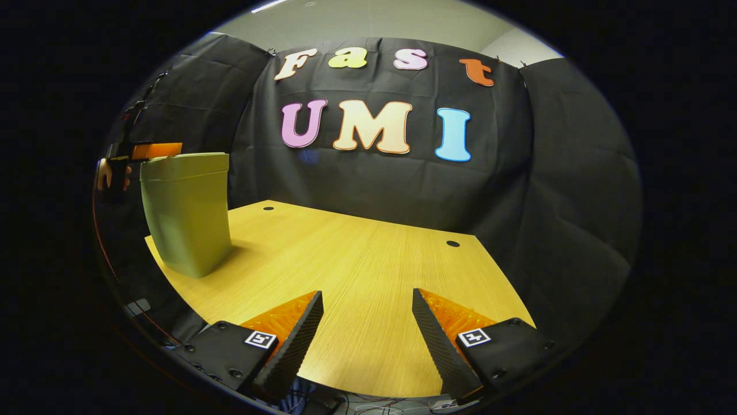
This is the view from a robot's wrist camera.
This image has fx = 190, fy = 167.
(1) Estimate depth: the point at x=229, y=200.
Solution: That's 42.0 inches.
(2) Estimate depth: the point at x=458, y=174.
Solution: That's 29.2 inches.
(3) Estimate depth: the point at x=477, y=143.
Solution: That's 26.3 inches.
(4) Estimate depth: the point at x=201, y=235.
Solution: That's 11.5 inches.
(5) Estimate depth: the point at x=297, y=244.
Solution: That's 21.6 inches.
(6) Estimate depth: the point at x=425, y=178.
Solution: That's 31.1 inches.
